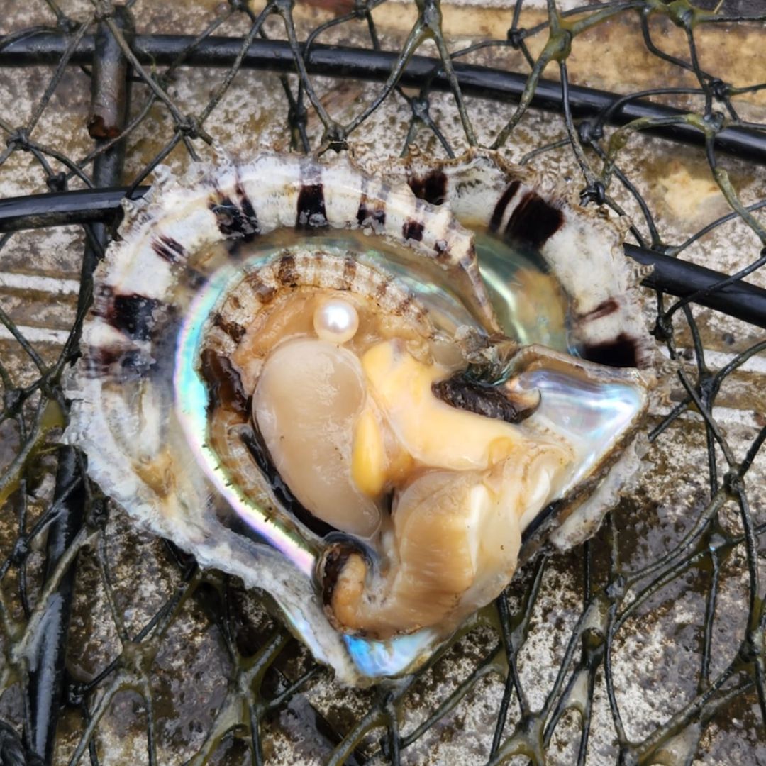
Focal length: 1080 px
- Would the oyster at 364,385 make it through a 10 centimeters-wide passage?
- yes
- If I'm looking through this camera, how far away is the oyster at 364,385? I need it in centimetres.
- 17.2 centimeters
